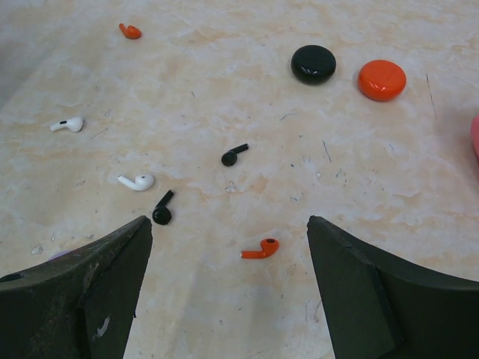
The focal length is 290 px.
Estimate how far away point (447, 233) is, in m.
0.254
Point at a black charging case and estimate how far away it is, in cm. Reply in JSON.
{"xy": [313, 63], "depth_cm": 31.4}
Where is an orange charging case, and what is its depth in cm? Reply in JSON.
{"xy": [382, 80], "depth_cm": 30.4}
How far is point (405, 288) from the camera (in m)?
0.067
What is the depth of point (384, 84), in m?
0.302
